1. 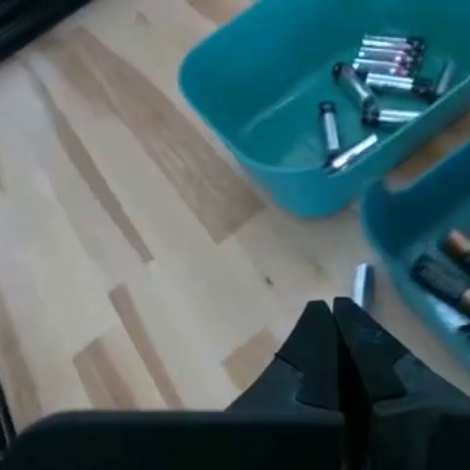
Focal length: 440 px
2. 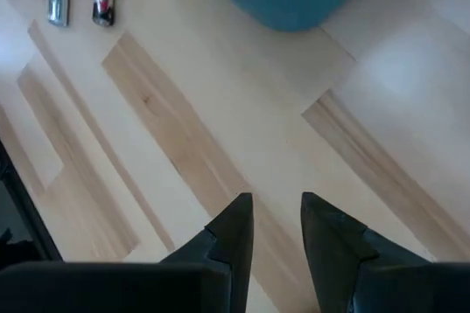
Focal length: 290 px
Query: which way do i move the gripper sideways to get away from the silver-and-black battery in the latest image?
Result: right
